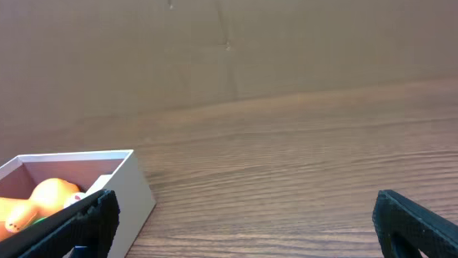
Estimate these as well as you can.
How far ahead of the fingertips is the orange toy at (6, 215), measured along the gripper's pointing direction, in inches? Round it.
about 6 inches
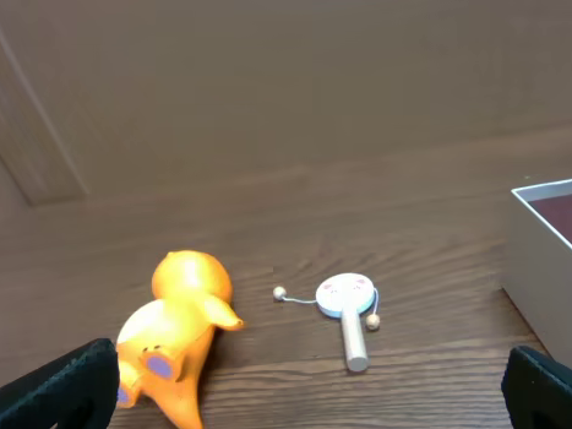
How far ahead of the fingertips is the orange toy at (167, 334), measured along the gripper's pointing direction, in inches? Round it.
about 5 inches
